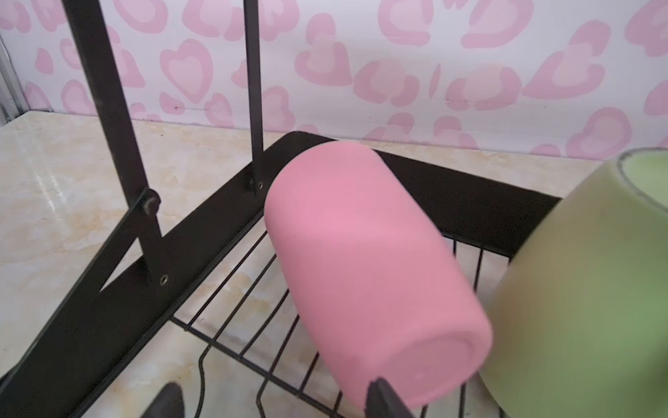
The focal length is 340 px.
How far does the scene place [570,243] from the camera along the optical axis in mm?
145

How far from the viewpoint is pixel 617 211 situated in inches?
5.20

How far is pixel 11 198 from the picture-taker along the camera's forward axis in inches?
11.02

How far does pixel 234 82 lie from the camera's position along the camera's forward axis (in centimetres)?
42.7

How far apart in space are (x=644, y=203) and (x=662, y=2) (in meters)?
0.369

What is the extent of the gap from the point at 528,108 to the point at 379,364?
408mm

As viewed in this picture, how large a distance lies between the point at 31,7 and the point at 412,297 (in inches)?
22.27

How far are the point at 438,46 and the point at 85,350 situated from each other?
41.4 centimetres

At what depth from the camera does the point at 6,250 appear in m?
0.233

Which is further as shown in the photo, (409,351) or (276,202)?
(276,202)

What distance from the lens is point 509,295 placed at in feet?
0.562

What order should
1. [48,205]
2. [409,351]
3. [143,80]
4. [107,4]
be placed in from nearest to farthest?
[409,351] → [48,205] → [107,4] → [143,80]

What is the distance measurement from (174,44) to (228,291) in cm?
32.9

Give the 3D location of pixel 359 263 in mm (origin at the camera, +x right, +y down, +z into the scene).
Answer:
(8, 19, 131)

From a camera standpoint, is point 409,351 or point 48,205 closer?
point 409,351

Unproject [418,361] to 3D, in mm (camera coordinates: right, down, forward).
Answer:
(27, 49, 125)

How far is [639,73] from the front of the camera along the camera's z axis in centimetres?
41.4

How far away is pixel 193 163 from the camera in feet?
1.157

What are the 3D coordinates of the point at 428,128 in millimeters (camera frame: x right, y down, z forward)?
(112, -94, 454)

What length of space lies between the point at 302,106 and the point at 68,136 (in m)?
0.299

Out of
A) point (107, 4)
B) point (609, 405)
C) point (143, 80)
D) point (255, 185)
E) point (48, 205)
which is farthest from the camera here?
point (143, 80)

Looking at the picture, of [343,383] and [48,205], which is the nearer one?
[343,383]

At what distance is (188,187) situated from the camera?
0.319m
